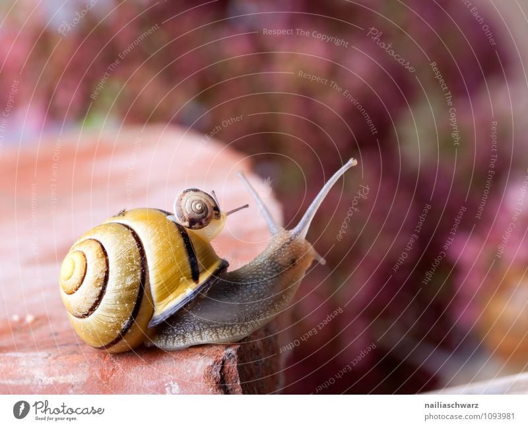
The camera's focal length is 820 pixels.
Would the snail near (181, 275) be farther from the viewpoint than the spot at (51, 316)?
No.
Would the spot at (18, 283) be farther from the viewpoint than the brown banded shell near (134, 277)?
Yes.
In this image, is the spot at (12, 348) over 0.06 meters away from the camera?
Yes.
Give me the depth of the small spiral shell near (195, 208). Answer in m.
Approximately 0.107 meters.
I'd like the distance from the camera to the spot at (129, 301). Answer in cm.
Approximately 10.5 centimeters.
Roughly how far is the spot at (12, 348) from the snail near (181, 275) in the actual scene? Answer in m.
Approximately 0.030 meters.
